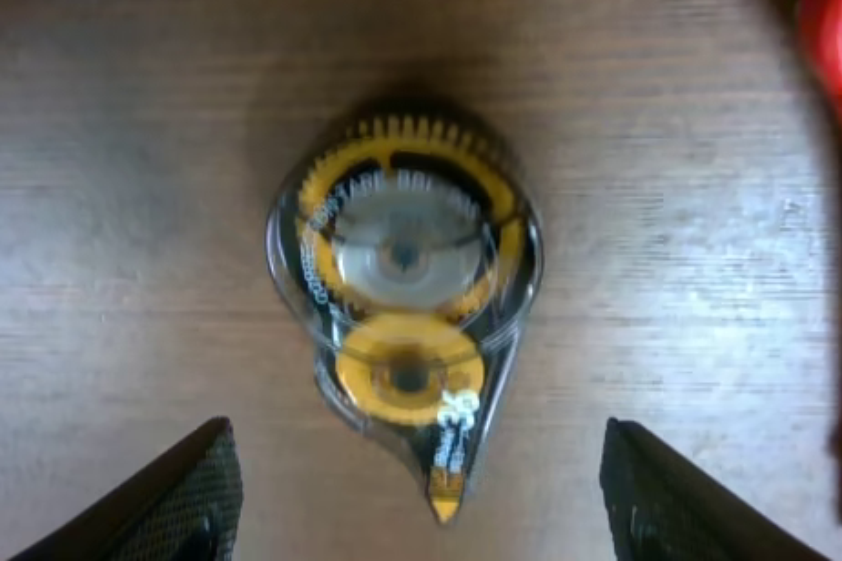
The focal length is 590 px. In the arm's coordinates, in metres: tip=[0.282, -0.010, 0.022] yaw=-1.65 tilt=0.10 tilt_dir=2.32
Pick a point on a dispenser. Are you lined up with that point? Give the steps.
Dispenser: pixel (401, 270)
Going straight down, the gripper lands at: (431, 366)
Error right in the image ≈ -0.005 m
Error up in the image ≈ 0.021 m
Image right, in the arm's axes = (cos(yaw), sin(yaw)) = (cos(-1.65), sin(-1.65)) = (-0.079, -0.997)
Image up, in the arm's axes = (-sin(yaw), cos(yaw)) = (0.997, -0.079)
Move = error right × image right + error up × image up = -0.005 × (-0.079, -0.997) + 0.021 × (0.997, -0.079) = (0.021, 0.003) m
New position = tip + move = (0.282, -0.010) + (0.021, 0.003) = (0.303, -0.007) m
Length of the move = √(0.021² + 0.003²) = 0.021 m
Lined up (within 0.02 m)? 0.021 ≥ 0.02, so no
